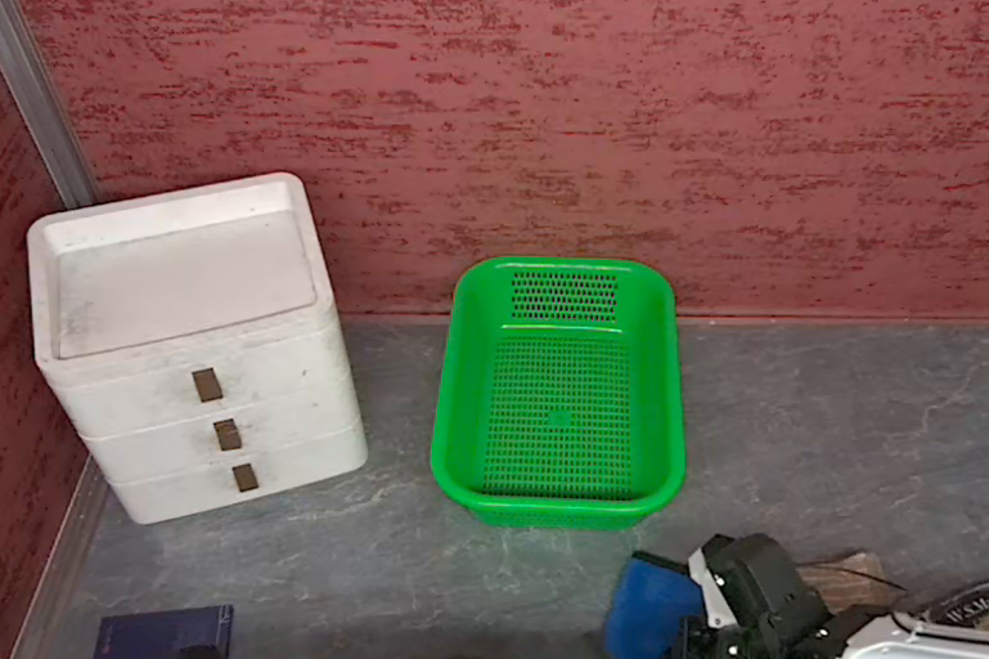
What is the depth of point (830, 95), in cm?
101.4
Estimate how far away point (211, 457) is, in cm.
97.8
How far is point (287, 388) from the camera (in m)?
0.94
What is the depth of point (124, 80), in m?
1.00
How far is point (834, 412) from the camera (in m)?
1.15
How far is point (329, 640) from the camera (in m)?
0.95
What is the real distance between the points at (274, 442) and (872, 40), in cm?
75.1
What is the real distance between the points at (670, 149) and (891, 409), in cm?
42.2
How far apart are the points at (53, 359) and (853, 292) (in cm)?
94.9
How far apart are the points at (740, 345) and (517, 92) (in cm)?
44.0
